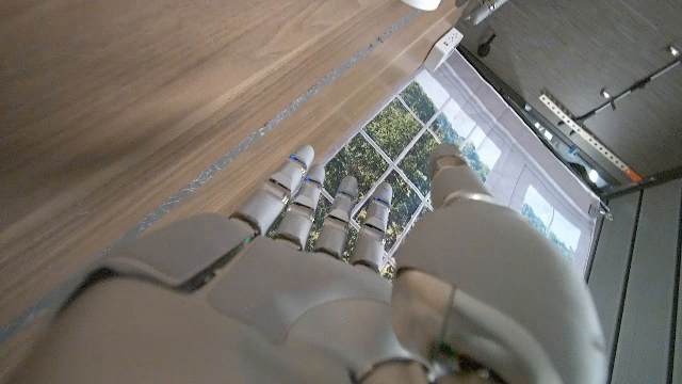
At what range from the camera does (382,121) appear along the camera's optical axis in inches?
27.15

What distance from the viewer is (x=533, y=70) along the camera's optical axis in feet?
5.673

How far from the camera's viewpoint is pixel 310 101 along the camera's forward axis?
1.108 ft

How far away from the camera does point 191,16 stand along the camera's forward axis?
0.146 metres

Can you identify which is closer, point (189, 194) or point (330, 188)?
point (189, 194)

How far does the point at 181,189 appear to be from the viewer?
9.56 inches

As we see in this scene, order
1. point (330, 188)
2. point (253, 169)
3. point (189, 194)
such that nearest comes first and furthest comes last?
point (189, 194) < point (253, 169) < point (330, 188)

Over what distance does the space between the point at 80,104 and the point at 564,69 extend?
7.689 ft

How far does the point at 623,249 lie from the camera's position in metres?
1.046

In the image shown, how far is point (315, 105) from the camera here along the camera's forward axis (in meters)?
0.357

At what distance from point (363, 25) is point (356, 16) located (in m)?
0.030

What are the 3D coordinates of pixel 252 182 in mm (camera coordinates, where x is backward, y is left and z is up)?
(-356, 140, 24)

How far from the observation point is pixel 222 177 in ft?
0.943

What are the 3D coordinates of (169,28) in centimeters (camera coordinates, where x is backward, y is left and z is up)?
(-14.1, 10.4, 9.5)

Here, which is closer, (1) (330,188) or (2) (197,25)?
(2) (197,25)

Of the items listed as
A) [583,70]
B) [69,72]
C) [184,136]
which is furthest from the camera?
[583,70]

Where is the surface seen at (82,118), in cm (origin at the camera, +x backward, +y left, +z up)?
(-13.6, 15.1, 4.3)

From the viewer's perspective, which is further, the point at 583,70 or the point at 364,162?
the point at 583,70

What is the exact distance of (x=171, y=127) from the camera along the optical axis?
0.186 m

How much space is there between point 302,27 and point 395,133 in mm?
505

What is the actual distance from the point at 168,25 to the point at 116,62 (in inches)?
1.36

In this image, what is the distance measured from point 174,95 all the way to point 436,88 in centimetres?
83.5

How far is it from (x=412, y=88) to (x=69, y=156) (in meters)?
0.805
